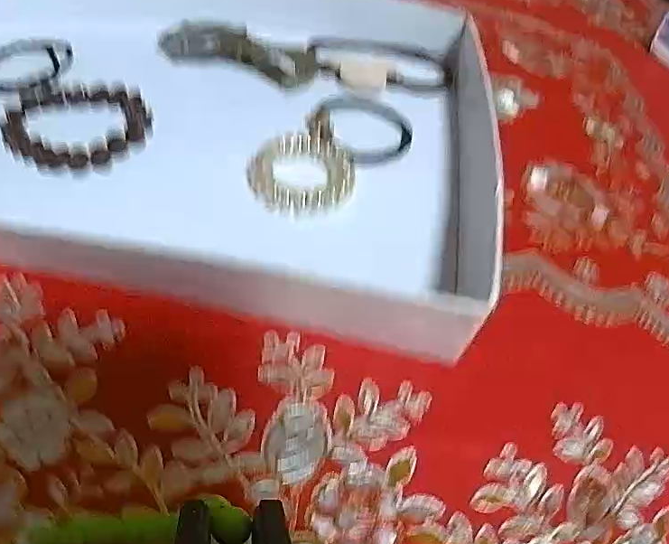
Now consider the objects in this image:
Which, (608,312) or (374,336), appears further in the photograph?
(608,312)

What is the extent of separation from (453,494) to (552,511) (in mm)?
36

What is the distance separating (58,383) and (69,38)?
0.772 ft

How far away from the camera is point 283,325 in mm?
184

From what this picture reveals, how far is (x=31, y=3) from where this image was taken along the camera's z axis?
30.0 centimetres

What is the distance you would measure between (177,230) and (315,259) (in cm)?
5.2

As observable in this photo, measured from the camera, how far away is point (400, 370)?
180 millimetres

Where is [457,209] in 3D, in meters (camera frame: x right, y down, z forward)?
(0.052, -0.027, 0.230)

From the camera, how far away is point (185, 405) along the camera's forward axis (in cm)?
16.2

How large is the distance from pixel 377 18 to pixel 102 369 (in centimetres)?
24.3

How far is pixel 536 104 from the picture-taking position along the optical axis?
11.90 inches

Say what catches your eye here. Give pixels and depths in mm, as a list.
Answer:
- red cloth (620,369): 196 mm
- green beads (88,531): 127 mm

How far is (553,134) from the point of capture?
0.936 feet

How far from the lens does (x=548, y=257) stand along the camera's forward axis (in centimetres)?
22.5

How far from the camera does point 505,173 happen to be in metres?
0.254

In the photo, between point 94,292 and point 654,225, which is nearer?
point 94,292

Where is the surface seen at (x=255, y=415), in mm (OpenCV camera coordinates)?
(-23, 43, 163)

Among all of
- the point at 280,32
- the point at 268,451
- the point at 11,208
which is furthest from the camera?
the point at 280,32
